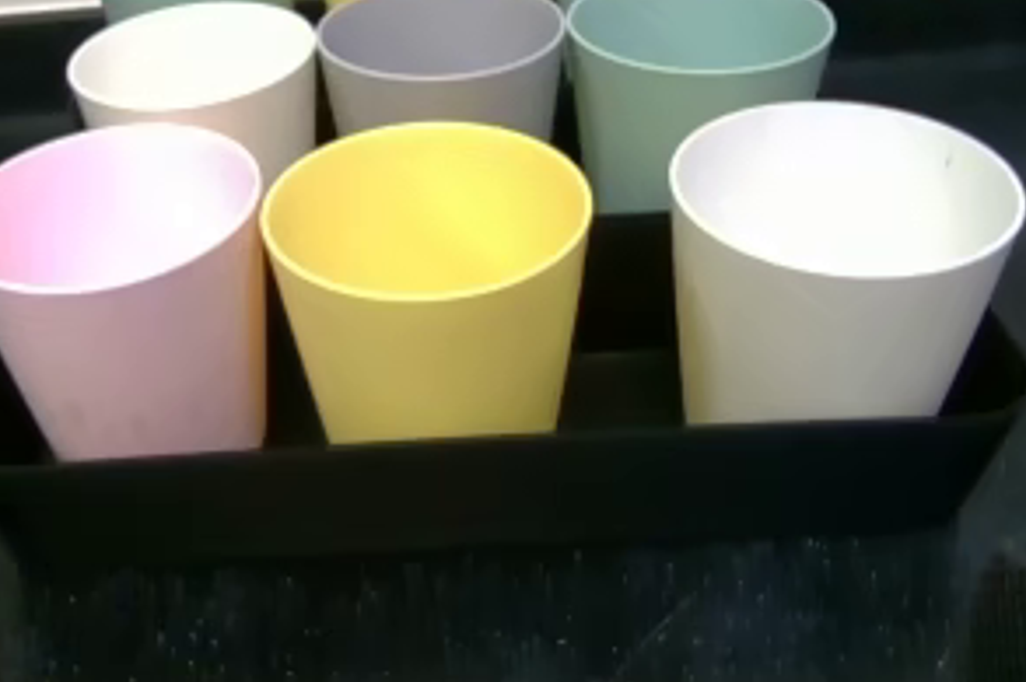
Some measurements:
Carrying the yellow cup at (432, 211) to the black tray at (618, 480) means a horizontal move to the right in the frame.
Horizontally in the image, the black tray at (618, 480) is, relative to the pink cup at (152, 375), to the right.
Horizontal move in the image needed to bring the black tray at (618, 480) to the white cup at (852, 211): right.
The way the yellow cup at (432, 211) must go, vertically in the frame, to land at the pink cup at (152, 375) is down.
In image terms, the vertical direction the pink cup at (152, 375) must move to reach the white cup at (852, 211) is up.
